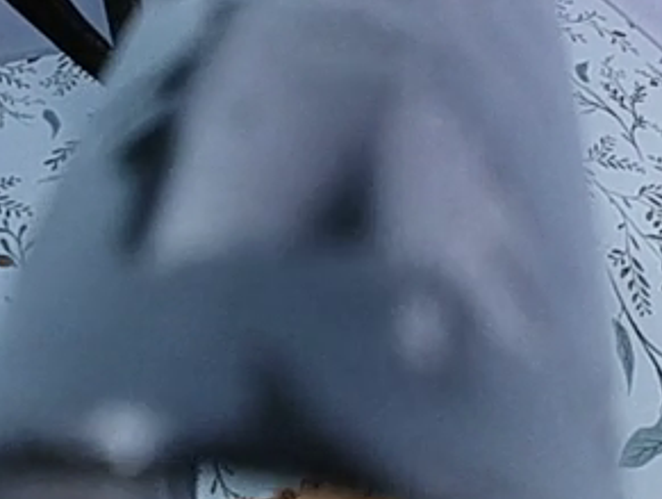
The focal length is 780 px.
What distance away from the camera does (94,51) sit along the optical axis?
0.780 feet

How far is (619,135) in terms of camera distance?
45.6 cm

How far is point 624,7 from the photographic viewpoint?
59.4 cm

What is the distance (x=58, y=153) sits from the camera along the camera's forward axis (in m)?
0.38

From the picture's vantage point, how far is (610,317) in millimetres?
354

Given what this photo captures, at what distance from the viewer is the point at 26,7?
0.774 ft
